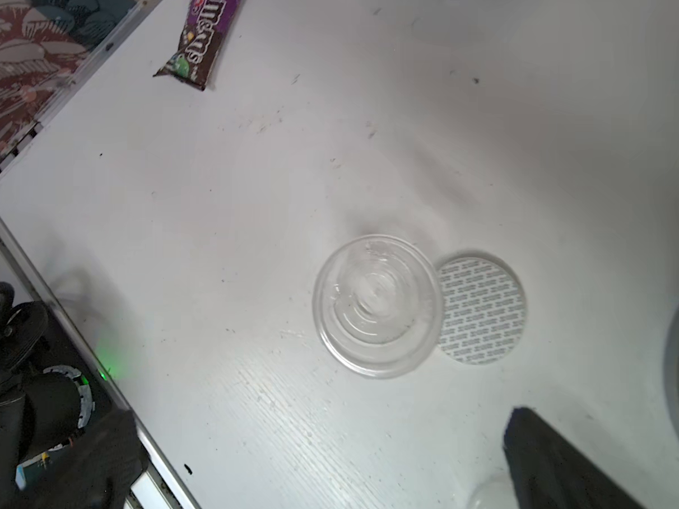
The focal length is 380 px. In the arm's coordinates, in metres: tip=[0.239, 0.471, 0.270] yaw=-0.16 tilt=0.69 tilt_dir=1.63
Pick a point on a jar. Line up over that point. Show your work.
Jar: at (375, 306)
Going straight down, the gripper lands at: (373, 334)
Offset right in the picture: about 0.002 m
Offset up in the picture: about 0.024 m
Picture right, in the arm's axes = (cos(yaw), sin(yaw)) = (cos(-0.16), sin(-0.16)) = (0.987, -0.159)
Picture up, in the arm's axes = (-sin(yaw), cos(yaw)) = (0.159, 0.987)
Move = offset right * picture right + offset up * picture up = 0.002 * (0.987, -0.159) + 0.024 * (0.159, 0.987) = (0.006, 0.023) m
Goal = tip + move = (0.239, 0.471) + (0.006, 0.023) = (0.245, 0.494) m
Distance to move = sqrt(0.006^2 + 0.023^2) = 0.024 m
Lined up already (within 0.02 m)? 0.024 >= 0.02, so no
